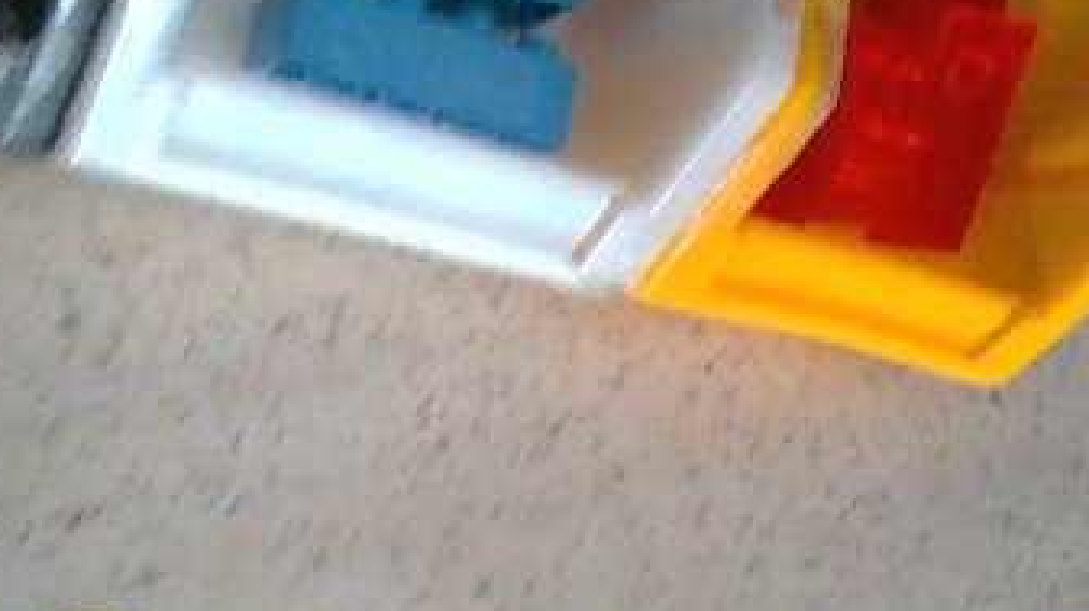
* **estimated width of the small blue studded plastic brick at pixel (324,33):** 21 millimeters
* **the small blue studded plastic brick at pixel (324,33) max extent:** 66 millimeters
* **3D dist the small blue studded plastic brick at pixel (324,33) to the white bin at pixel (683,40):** 74 millimeters
